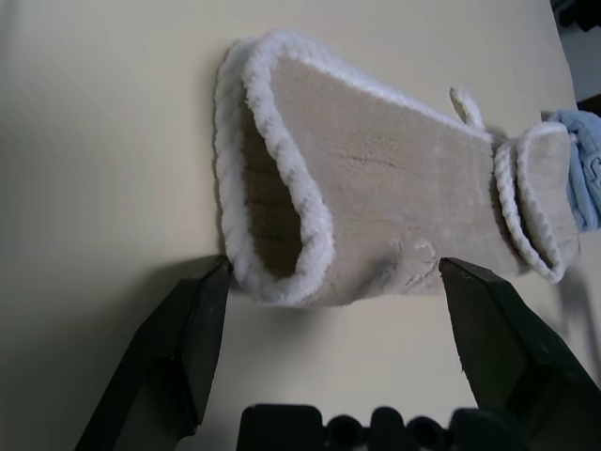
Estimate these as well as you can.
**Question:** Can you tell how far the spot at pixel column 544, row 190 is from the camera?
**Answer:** 26 centimeters

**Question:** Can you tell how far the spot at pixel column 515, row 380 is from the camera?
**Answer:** 8 centimeters

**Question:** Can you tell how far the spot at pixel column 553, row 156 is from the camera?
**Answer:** 27 centimeters

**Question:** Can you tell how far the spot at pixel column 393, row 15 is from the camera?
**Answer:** 26 centimeters

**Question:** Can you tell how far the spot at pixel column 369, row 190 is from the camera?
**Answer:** 15 centimeters

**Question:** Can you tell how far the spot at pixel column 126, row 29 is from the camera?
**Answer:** 12 centimeters

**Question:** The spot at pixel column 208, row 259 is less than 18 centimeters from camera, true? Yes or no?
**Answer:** yes

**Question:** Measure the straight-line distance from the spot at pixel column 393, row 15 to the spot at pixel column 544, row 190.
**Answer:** 16 centimeters

